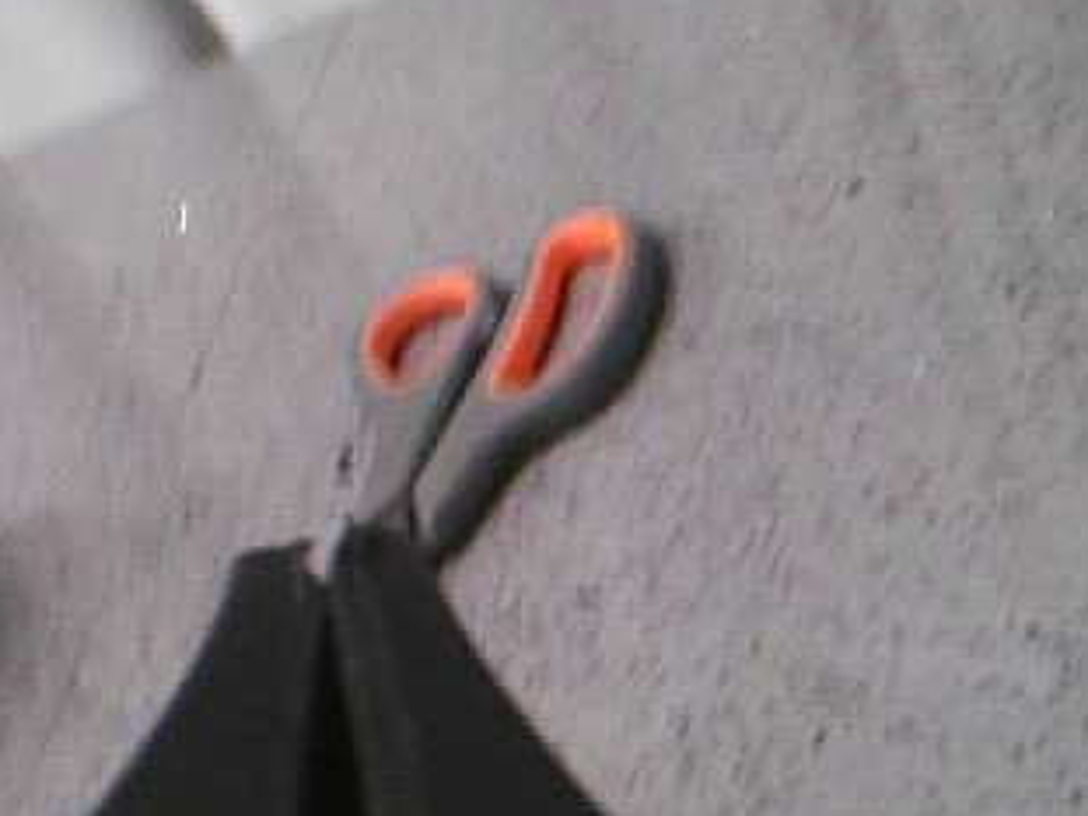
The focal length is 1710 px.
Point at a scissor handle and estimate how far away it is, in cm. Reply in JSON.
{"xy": [554, 369], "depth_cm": 37.4}
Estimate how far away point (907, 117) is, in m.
0.38
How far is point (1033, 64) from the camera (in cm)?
37.4
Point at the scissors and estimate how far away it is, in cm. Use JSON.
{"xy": [477, 386], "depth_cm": 36.3}
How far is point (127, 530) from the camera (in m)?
0.41
